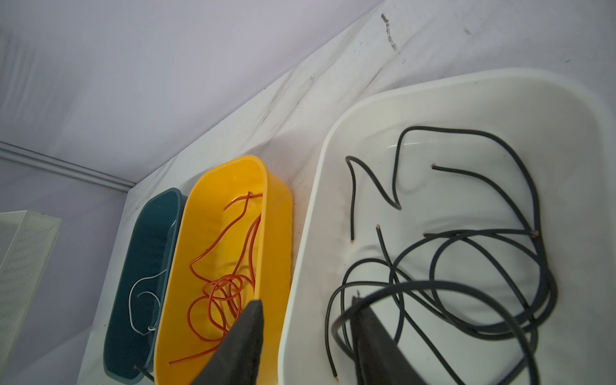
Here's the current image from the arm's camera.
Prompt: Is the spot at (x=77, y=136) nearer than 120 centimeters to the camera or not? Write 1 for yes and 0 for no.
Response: 1

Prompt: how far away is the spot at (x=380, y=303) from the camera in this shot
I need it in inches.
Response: approx. 7 inches

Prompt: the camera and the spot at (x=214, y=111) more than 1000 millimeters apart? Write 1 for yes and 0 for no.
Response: 0

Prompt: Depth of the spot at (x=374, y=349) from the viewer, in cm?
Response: approx. 7 centimeters

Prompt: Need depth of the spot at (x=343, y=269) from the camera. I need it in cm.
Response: approx. 21 centimeters

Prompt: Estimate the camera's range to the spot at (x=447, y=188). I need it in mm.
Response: approx. 185 millimeters

